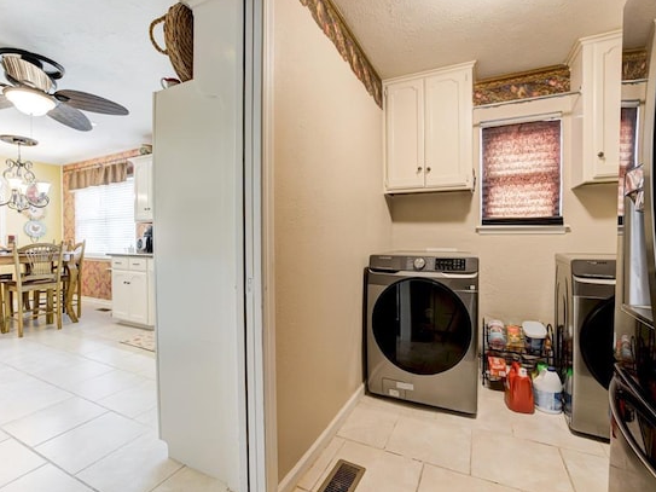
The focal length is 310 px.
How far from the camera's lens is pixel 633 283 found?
60 centimetres

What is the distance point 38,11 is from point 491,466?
11.5 ft

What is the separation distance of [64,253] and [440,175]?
180 inches

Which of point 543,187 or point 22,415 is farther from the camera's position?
point 543,187

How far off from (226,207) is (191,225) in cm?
22

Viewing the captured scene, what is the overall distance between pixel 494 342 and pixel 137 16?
126 inches

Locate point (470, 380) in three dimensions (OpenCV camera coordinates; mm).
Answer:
(829, 776, 1766)

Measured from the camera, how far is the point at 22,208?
4.07m

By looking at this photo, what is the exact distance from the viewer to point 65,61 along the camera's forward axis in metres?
2.40

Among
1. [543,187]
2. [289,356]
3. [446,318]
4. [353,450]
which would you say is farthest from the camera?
[543,187]

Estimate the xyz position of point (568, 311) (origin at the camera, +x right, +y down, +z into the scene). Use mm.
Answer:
(1381, 374, 1730)

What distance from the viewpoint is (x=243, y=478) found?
119cm

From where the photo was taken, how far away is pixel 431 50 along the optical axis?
6.47 feet

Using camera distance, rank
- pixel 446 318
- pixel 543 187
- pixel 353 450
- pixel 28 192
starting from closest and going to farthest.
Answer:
pixel 353 450 → pixel 446 318 → pixel 543 187 → pixel 28 192

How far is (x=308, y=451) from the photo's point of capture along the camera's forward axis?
1423 mm

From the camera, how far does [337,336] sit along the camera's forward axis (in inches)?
67.4

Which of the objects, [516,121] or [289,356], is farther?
[516,121]

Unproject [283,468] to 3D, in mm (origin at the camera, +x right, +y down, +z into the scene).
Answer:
(-178, 898, 1258)

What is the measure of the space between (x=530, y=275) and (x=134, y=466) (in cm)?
270

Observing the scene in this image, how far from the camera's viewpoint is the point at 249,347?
1.17 m

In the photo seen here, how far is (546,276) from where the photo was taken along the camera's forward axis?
225 centimetres

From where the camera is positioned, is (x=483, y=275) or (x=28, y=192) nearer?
(x=483, y=275)

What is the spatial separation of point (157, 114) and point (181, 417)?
1.41m
